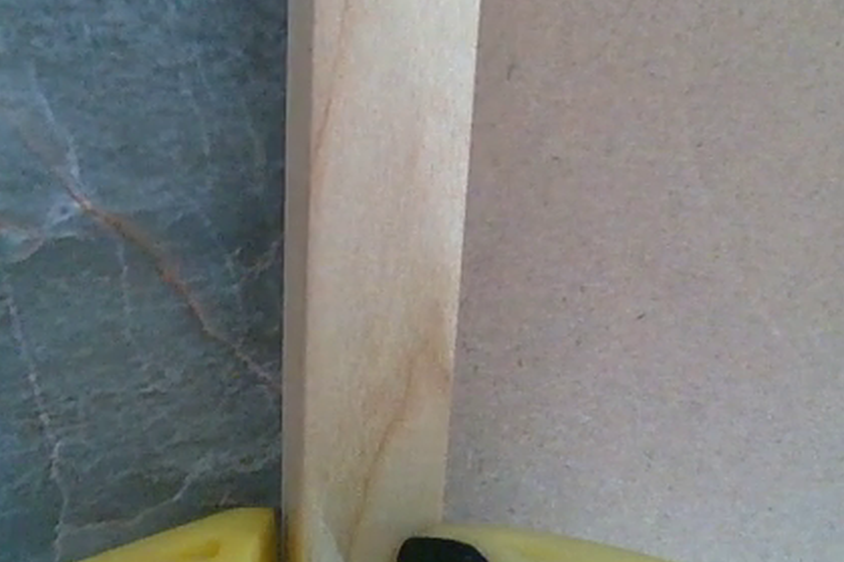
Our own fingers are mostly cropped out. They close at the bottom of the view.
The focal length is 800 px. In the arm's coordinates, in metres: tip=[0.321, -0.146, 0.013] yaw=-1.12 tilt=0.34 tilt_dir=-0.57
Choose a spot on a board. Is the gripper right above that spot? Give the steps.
Board: pixel (732, 172)
Where the gripper would land: (368, 545)
Error right in the picture ~ 0.048 m
Error up in the picture ~ 0.041 m
Picture right, in the arm's axes = (cos(yaw), sin(yaw)) = (cos(-1.12), sin(-1.12)) = (0.436, -0.900)
Picture up, in the arm's axes = (-sin(yaw), cos(yaw)) = (0.900, 0.436)
Move = error right * picture right + error up * picture up = 0.048 * (0.436, -0.900) + 0.041 * (0.900, 0.436) = (0.058, -0.025) m
Goal = tip + move = (0.321, -0.146) + (0.058, -0.025) = (0.379, -0.171) m
Length of the move = sqrt(0.058**2 + (-0.025)**2) = 0.063 m
Lined up (within 0.02 m)? 0.063 >= 0.02, so no
